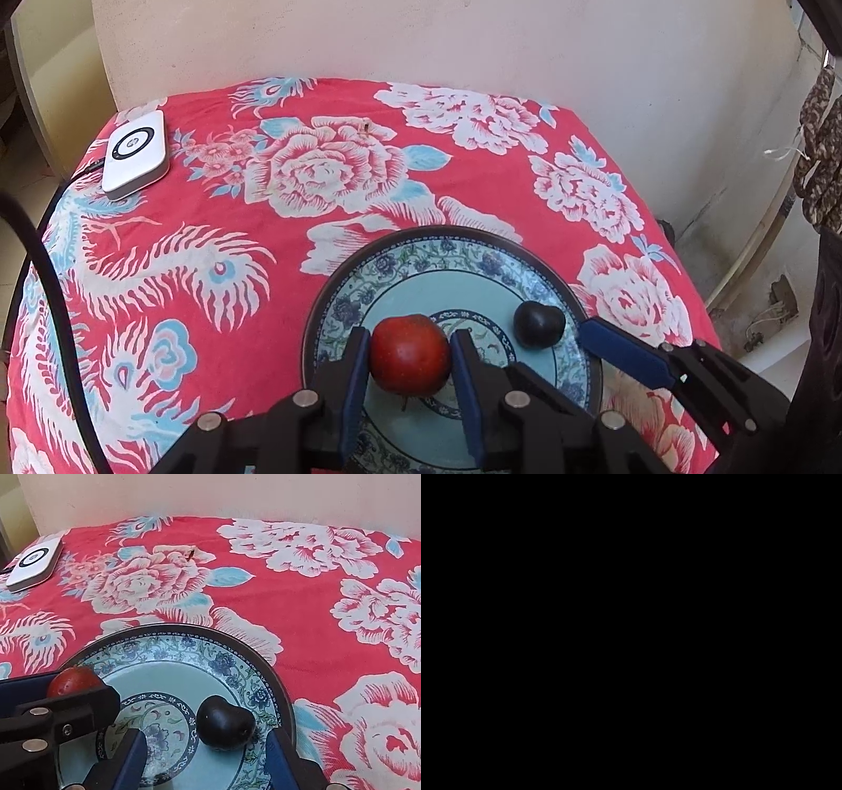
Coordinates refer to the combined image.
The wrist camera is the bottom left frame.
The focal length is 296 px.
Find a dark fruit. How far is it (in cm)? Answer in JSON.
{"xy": [224, 723], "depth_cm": 12.8}
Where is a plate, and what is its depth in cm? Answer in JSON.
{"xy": [183, 632], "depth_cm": 18.4}
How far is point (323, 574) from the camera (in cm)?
23.6
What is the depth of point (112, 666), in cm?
18.1
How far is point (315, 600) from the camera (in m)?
0.213
